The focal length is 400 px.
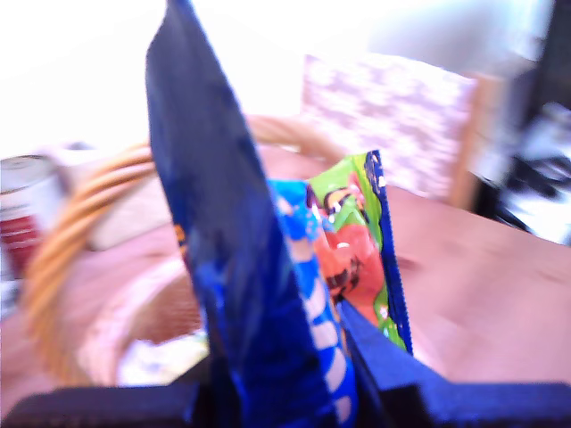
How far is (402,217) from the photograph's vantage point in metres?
0.556

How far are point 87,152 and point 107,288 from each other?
0.541 feet

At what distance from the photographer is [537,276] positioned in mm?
443

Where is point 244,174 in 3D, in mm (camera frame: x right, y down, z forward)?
(-8, -8, 69)

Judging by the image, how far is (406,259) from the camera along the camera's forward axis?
0.481 metres

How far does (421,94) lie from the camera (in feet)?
1.835

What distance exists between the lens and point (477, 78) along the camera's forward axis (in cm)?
50.7

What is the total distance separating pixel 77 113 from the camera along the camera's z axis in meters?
0.535

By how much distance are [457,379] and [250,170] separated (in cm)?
34.4

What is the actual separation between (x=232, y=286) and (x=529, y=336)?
0.395 metres

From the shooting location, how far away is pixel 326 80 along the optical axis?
665 mm

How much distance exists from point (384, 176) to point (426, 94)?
141 mm

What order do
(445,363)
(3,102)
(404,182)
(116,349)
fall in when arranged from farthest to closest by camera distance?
1. (404,182)
2. (3,102)
3. (445,363)
4. (116,349)

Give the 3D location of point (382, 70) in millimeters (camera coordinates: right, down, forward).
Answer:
(132, -216, 590)

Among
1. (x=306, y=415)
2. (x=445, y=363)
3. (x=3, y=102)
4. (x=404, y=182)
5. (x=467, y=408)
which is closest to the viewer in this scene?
(x=467, y=408)

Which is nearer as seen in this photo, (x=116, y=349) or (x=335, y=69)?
(x=116, y=349)

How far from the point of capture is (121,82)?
0.564 m

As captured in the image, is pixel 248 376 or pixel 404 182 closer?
pixel 248 376

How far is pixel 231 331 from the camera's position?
0.073m

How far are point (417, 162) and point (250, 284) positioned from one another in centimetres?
56.7

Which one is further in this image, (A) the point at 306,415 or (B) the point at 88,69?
(B) the point at 88,69

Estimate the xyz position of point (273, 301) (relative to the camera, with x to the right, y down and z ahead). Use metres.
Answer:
(-0.003, 0.014, 0.068)

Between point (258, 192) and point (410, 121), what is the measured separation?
56.2 centimetres
